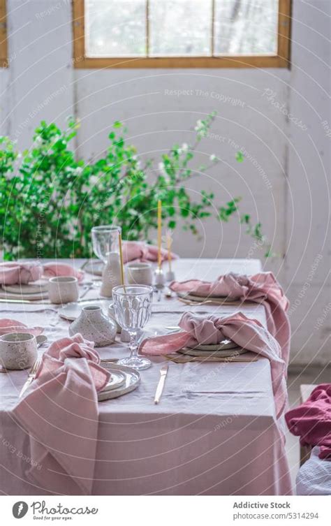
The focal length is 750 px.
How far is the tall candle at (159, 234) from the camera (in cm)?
224.8
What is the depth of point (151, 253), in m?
2.459
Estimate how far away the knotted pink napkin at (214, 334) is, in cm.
154.9
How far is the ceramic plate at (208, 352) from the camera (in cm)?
152.9
